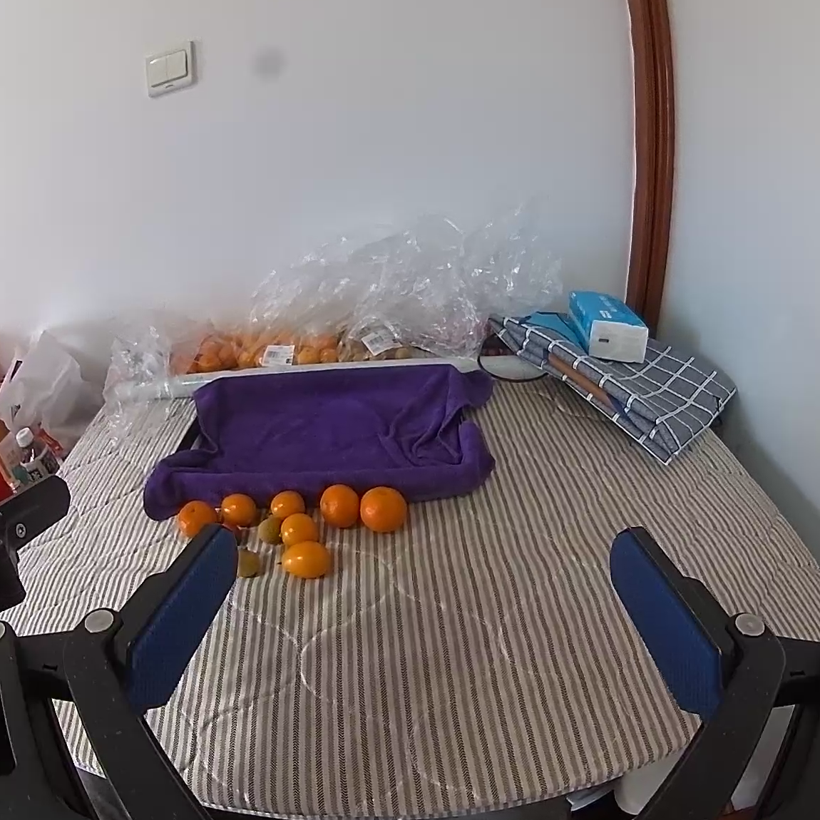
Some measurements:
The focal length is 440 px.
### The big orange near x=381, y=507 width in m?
0.042 m.

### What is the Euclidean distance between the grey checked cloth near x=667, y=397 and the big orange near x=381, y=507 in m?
0.394 m.

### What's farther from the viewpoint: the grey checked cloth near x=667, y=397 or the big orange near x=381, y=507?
The grey checked cloth.

